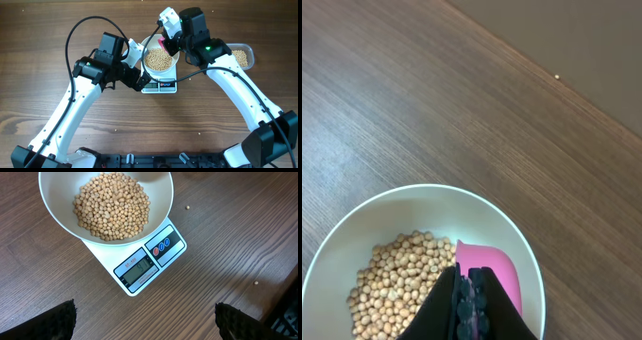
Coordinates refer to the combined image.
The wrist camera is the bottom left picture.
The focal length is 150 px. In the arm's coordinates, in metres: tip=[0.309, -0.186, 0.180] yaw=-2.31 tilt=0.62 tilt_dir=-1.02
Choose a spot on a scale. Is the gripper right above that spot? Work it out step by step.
Scale: pixel (139, 271)
Going straight down, the gripper lands at: (129, 289)
Error right in the picture ≈ 0.018 m
Error up in the picture ≈ 0.032 m
Picture right, in the arm's axes = (cos(yaw), sin(yaw)) = (cos(-2.31), sin(-2.31)) = (-0.674, -0.739)
Picture up, in the arm's axes = (-sin(yaw), cos(yaw)) = (0.739, -0.674)
Move = error right * picture right + error up * picture up = 0.018 * (-0.674, -0.739) + 0.032 * (0.739, -0.674) = (0.012, -0.035) m
Goal = tip + move = (0.309, -0.186) + (0.012, -0.035) = (0.321, -0.221) m
Distance to move = sqrt(0.012^2 + (-0.035)^2) = 0.037 m
Lined up (within 0.02 m)? 0.037 >= 0.02, so no
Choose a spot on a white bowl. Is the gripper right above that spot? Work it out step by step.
White bowl: pixel (51, 195)
Going straight down, the gripper lands at: (129, 289)
Error right in the picture ≈ -0.103 m
Error up in the picture ≈ 0.119 m
Picture right, in the arm's axes = (cos(yaw), sin(yaw)) = (cos(-2.31), sin(-2.31)) = (-0.674, -0.739)
Picture up, in the arm's axes = (-sin(yaw), cos(yaw)) = (0.739, -0.674)
Move = error right * picture right + error up * picture up = -0.103 * (-0.674, -0.739) + 0.119 * (0.739, -0.674) = (0.157, -0.004) m
Goal = tip + move = (0.309, -0.186) + (0.157, -0.004) = (0.466, -0.190) m
Distance to move = sqrt(0.157^2 + (-0.004)^2) = 0.157 m
Lined up (within 0.02 m)? 0.157 >= 0.02, so no
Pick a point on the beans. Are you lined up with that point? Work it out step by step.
Beans: pixel (112, 206)
Going straight down, the gripper lands at: (129, 289)
Error right in the picture ≈ -0.033 m
Error up in the picture ≈ 0.134 m
Picture right, in the arm's axes = (cos(yaw), sin(yaw)) = (cos(-2.31), sin(-2.31)) = (-0.674, -0.739)
Picture up, in the arm's axes = (-sin(yaw), cos(yaw)) = (0.739, -0.674)
Move = error right * picture right + error up * picture up = -0.033 * (-0.674, -0.739) + 0.134 * (0.739, -0.674) = (0.121, -0.066) m
Goal = tip + move = (0.309, -0.186) + (0.121, -0.066) = (0.430, -0.252) m
Distance to move = sqrt(0.121^2 + (-0.066)^2) = 0.138 m
Lined up (within 0.02 m)? 0.138 >= 0.02, so no
